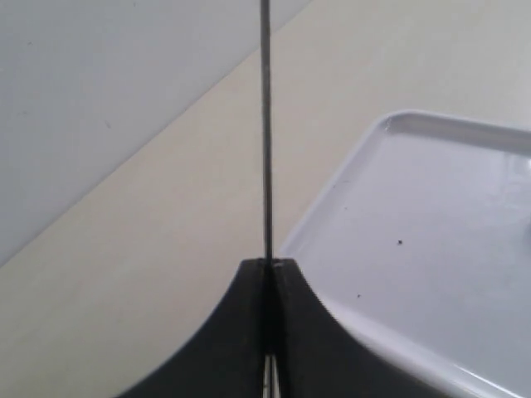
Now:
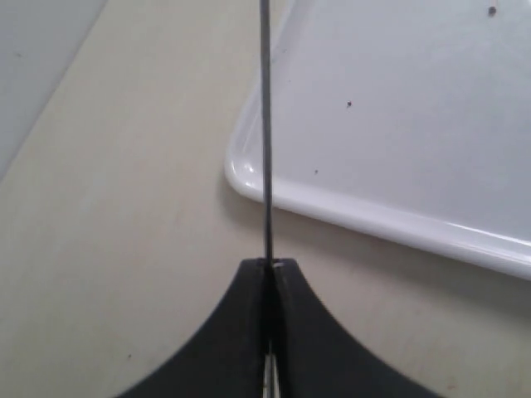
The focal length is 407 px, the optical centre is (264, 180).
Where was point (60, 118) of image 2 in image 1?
[121, 187]
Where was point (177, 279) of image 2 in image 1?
hidden
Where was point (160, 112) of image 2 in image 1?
[217, 205]
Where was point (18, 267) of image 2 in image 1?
[36, 316]
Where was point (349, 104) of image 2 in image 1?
[399, 242]
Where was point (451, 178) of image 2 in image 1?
[492, 336]
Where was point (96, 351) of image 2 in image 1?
out of view
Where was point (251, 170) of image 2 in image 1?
hidden
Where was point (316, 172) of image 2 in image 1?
[358, 296]
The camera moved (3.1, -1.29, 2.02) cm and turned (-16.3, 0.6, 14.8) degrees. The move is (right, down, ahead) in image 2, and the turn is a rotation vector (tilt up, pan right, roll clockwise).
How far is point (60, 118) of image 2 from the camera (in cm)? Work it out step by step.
Same point in image 1: (121, 187)
Lens distortion: small
Without the rotation = (121, 187) rotated by (16.3, -0.6, -14.8) degrees = (104, 108)
Shift in x = 104 − 60 = 44 px
Pixels from centre = 104 − 264 = -160 px
Depth = (focal length × move right − pixels from centre × move ahead) ÷ shift = (407 × 3.1 − (-160) × 2.02) ÷ 44 = (1261.7 − (-323.2)) ÷ 44 = 1584.9 ÷ 44 = 36.0 cm
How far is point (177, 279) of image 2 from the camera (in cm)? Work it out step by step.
Same point in image 1: hidden, so can't triangulate
Depth ≈ 24.9 cm
